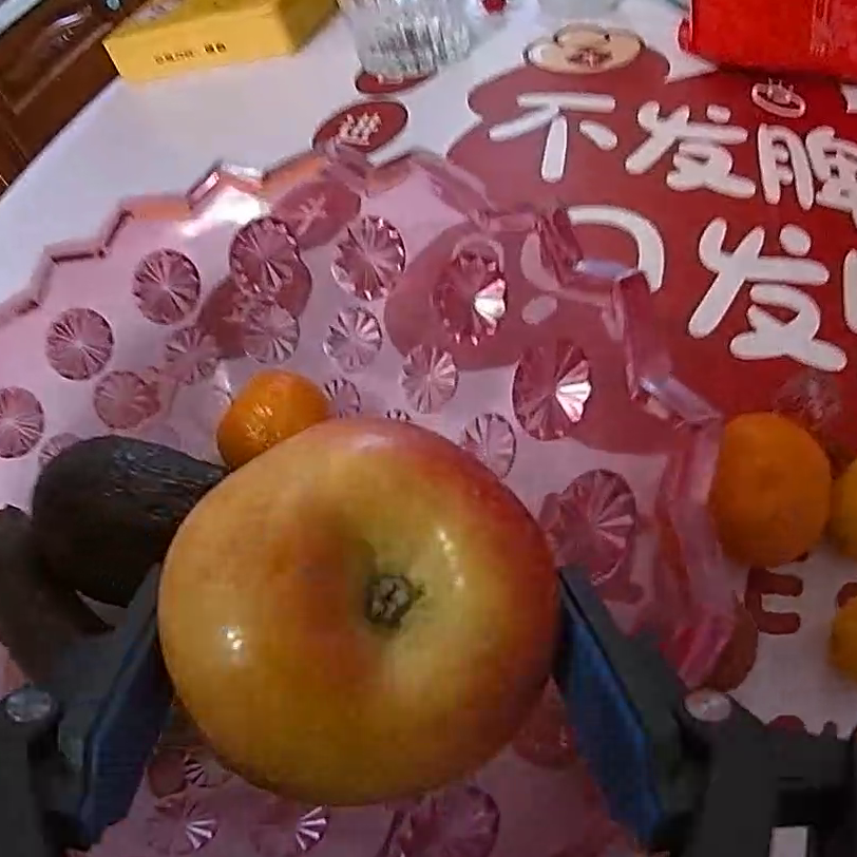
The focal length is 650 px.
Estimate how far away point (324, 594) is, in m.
0.085
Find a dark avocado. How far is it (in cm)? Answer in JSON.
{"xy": [122, 514], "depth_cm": 18.3}
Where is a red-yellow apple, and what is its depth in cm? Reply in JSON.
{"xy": [360, 609], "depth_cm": 8.7}
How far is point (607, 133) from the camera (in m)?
0.300
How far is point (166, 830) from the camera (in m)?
0.152
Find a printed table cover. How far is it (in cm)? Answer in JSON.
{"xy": [735, 313], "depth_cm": 22.6}
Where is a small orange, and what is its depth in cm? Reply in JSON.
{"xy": [270, 414], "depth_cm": 20.5}
